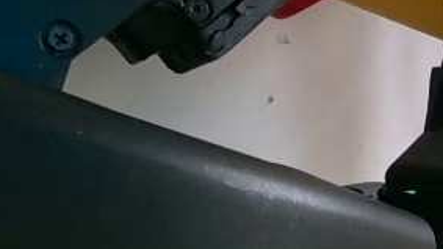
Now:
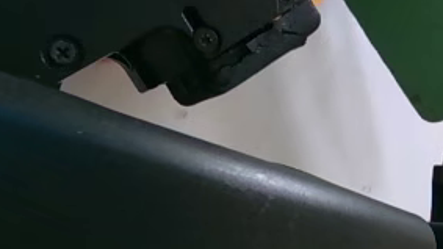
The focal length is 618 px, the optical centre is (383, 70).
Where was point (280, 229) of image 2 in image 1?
on the gripper
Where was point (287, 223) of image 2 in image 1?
on the gripper
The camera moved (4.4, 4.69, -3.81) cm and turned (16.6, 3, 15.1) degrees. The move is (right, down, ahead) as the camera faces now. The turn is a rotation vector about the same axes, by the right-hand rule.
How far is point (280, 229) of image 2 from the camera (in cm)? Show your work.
Same point in image 1: it moves with the camera, so can't triangulate
Depth by eye ≈ 7.1 cm
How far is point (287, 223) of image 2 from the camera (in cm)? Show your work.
Same point in image 1: it moves with the camera, so can't triangulate
Depth by eye ≈ 7.1 cm
